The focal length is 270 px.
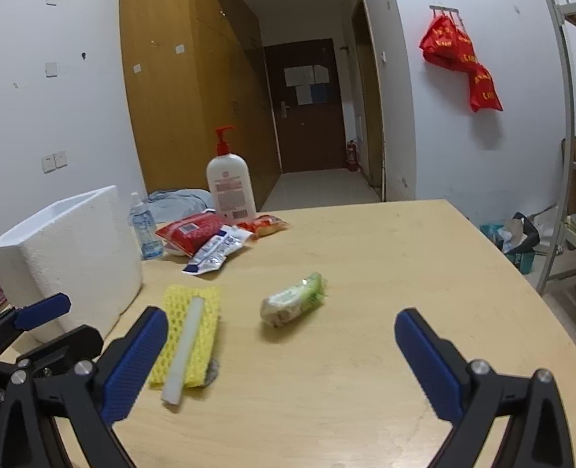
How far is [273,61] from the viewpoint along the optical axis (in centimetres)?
350.9

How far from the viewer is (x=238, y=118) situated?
2250 mm

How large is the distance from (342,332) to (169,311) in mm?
178

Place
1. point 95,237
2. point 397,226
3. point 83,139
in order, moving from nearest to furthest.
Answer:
point 95,237, point 397,226, point 83,139

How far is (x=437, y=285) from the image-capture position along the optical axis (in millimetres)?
296

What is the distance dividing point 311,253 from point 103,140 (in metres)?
1.64

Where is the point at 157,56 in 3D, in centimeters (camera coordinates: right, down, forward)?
(-87.3, -119.7, 139.7)

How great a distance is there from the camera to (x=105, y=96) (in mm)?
1312

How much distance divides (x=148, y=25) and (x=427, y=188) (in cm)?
217.4

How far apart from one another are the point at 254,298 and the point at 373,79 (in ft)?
9.37

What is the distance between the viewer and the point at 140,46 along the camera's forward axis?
1.36m

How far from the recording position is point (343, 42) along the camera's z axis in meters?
3.25

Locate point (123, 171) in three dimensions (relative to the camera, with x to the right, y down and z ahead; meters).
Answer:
(-1.111, -0.418, 1.568)

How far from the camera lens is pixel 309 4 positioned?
280.2 centimetres

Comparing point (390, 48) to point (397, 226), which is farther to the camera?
point (390, 48)

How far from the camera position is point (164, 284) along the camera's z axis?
0.38 metres

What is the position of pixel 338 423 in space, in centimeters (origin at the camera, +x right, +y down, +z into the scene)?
(4.0, 14.5, 16.9)

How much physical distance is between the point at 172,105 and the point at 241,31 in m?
1.67

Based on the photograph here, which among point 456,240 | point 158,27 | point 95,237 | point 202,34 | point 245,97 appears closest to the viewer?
point 95,237

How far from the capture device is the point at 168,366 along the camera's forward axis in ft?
0.70

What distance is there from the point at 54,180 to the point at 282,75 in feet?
11.57

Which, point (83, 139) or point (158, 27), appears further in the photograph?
point (158, 27)
